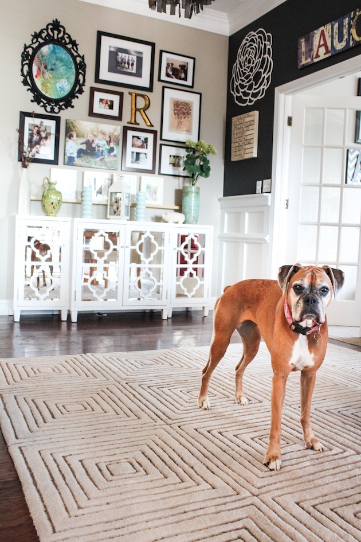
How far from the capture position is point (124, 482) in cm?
136

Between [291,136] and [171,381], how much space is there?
2.77m

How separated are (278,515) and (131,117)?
154 inches

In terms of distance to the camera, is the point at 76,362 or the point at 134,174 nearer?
the point at 76,362

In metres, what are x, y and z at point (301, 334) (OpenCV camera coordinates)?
(0.39, 0.20, 1.53)

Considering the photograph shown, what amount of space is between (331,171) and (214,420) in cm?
312

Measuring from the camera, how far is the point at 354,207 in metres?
4.30

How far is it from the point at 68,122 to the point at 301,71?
2015 mm

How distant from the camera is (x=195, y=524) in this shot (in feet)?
3.85

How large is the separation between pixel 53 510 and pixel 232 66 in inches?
181

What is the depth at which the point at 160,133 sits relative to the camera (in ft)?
15.2

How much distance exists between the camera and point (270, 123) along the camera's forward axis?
14.2 feet

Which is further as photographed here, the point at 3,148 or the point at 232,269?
the point at 232,269

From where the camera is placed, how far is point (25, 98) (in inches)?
161

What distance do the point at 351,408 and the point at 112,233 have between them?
2.50m

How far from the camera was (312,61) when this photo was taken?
3746mm

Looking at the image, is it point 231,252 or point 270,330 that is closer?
point 270,330

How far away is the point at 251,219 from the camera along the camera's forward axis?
4.53 m

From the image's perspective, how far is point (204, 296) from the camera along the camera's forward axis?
4.47 m

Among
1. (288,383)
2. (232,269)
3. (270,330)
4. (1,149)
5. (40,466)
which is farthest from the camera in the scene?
(232,269)

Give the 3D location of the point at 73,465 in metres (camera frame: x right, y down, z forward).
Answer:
(-0.32, 0.58, 1.45)

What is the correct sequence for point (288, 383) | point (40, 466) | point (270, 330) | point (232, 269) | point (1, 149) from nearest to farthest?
1. point (40, 466)
2. point (270, 330)
3. point (288, 383)
4. point (1, 149)
5. point (232, 269)

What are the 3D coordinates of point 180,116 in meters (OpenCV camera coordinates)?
(0.00, -1.51, 4.71)
